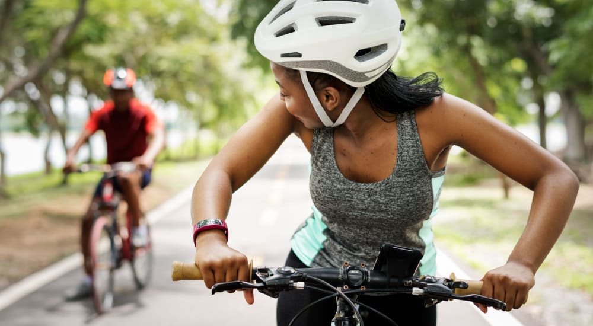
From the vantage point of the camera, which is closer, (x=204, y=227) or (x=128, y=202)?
(x=204, y=227)

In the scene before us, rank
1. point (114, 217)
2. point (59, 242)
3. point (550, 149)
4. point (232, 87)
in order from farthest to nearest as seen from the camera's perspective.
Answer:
point (232, 87)
point (550, 149)
point (59, 242)
point (114, 217)

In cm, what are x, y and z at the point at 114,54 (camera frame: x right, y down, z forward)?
(-597, -358, 2109)

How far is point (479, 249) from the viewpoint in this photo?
8.30 meters

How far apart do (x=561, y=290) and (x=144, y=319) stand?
3.88 metres

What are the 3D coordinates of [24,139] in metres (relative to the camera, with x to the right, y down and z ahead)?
(-26.62, -2.29, 62.72)

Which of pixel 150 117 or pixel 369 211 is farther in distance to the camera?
pixel 150 117

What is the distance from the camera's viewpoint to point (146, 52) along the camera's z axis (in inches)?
890

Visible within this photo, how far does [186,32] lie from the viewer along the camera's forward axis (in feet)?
79.9

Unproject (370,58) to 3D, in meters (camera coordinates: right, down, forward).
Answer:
(0.22, -0.31, 1.90)

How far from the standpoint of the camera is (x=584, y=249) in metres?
8.18

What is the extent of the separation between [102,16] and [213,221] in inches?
525

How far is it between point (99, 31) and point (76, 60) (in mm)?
5955

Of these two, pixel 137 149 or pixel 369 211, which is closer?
pixel 369 211

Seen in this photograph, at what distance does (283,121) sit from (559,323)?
3879mm

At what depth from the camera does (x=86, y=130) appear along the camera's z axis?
6199 millimetres

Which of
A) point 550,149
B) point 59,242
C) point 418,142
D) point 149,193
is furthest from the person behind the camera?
point 550,149

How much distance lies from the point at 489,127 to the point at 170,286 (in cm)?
519

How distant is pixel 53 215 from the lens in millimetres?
12516

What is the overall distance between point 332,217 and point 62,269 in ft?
19.9

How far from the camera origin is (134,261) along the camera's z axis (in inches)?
248

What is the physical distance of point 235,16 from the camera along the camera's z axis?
1454cm

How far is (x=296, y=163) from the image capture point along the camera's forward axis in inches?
1121
